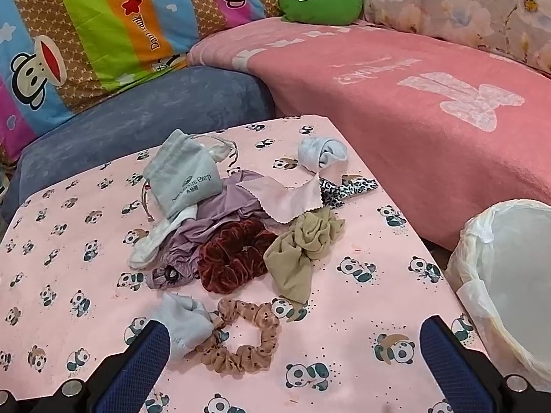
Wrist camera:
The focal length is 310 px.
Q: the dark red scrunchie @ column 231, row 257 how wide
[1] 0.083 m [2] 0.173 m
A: [1]
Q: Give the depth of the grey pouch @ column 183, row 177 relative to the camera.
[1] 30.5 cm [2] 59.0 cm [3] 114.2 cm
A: [1]
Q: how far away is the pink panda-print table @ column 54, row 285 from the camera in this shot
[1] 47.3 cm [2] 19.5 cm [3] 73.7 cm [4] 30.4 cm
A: [4]
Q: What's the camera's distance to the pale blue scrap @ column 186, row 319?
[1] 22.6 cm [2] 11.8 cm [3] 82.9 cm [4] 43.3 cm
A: [1]
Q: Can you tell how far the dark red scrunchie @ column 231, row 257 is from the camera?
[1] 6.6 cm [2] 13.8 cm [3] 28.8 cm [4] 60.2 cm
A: [3]
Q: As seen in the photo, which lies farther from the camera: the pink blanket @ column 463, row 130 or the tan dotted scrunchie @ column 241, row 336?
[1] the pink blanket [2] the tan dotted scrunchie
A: [1]
